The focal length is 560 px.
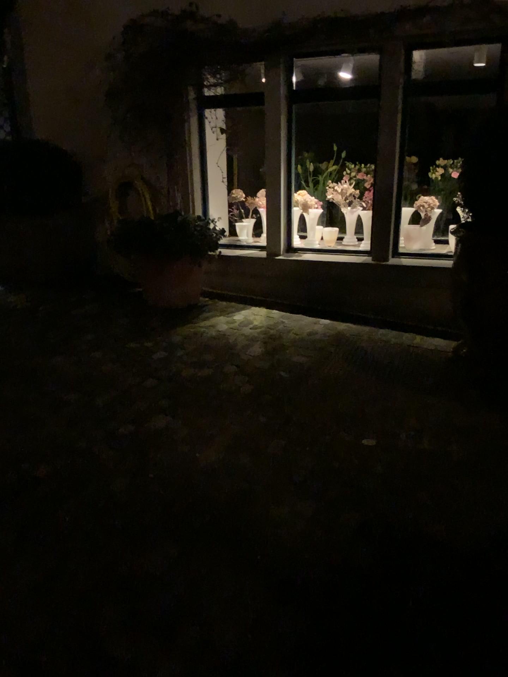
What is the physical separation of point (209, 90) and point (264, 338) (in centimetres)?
177

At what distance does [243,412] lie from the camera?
2707 millimetres

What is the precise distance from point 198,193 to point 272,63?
111 cm

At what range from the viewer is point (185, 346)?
3488 mm

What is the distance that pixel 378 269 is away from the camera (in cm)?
405

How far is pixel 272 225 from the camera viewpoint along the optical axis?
4.32 meters

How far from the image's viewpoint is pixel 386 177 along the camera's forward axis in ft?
12.7

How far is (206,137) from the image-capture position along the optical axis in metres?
3.97

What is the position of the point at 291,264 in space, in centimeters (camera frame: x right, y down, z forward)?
(29, -51, 430)

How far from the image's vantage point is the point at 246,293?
175 inches

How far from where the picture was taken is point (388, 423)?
2666 millimetres

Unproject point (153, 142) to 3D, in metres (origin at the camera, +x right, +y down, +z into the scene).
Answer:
(-0.76, -1.43, 4.27)

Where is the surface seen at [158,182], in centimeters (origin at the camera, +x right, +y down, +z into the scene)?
(-76, -120, 453)

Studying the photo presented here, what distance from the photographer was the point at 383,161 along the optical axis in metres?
3.86
